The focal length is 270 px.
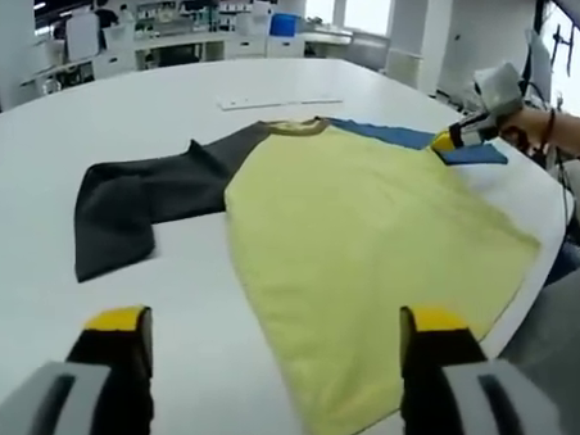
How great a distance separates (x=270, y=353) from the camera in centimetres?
17.7

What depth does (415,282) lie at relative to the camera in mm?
230

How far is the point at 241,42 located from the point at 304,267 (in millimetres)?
2441

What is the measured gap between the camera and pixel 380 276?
235mm

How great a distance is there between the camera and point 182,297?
203mm

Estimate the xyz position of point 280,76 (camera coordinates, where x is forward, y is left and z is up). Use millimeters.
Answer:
(770, 26, 441)

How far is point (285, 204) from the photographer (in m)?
0.30

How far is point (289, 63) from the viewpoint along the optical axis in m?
0.96

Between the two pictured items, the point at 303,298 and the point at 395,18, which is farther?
the point at 395,18

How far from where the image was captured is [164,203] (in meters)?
0.28

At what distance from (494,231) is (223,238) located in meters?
0.34

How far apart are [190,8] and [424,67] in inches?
195.92

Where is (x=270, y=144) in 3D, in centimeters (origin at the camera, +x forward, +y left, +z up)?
(39.8, 2.9, 11.0)

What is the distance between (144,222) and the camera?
0.25m

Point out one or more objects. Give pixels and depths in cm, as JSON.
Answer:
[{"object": "garment", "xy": [363, 229], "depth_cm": 28.0}]

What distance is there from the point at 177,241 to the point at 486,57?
542.6 cm

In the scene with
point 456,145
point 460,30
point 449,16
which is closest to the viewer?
point 456,145

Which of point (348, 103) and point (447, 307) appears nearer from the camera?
point (447, 307)
